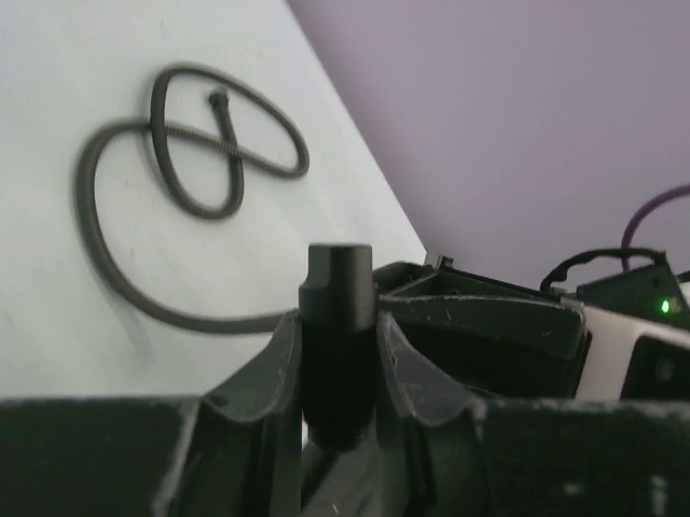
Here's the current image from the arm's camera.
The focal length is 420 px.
> How far does the surface at (663, 16) lie from the point of view of this shot (inches)?
23.3 inches
> Tell me the distance from the camera to the fitting at (339, 285). In inches, please.
4.9 inches
> Looking at this photo, would you say the surface at (264, 114) is nearer to the camera than the surface at (483, 55)? Return a boolean.
true
> Out of the surface at (613, 246) and the surface at (24, 140), which is closer in?
the surface at (24, 140)
> Check whether the distance from the camera to the surface at (342, 193) is below 40 inches. Return a boolean.
true
